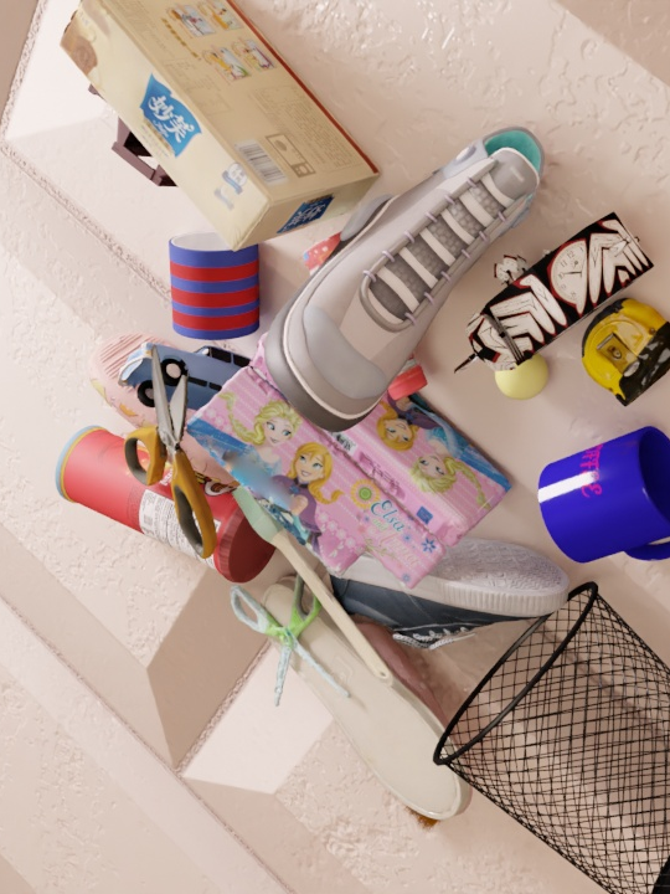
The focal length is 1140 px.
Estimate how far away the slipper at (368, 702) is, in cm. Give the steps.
Edge pixels: (272, 585), (460, 812)
Real span across the view: about 27.0 cm
Span in pixels = sqrt((460 - 272)^2 + (812 - 585)^2) = 295 px
Depth = focal length * real span / span in pixels = 1140 * 27.0 / 295 = 104.3 cm
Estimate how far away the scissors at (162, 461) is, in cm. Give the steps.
Edge pixels: (152, 343), (189, 543)
Real span across the view: about 16.8 cm
Span in pixels = sqrt((189 - 152)^2 + (543 - 343)^2) = 203 px
Depth = focal length * real span / span in pixels = 1140 * 16.8 / 203 = 94.3 cm
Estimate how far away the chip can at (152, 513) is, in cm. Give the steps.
Edge pixels: (62, 452), (272, 558)
Real span across the view: about 22.3 cm
Span in pixels = sqrt((272 - 62)^2 + (558 - 452)^2) = 235 px
Depth = focal length * real span / span in pixels = 1140 * 22.3 / 235 = 108.2 cm
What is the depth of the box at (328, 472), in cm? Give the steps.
Edge pixels: (243, 368), (445, 557)
Real span across the view: about 22.0 cm
Span in pixels = sqrt((445 - 243)^2 + (557 - 368)^2) = 277 px
Depth = focal length * real span / span in pixels = 1140 * 22.0 / 277 = 90.5 cm
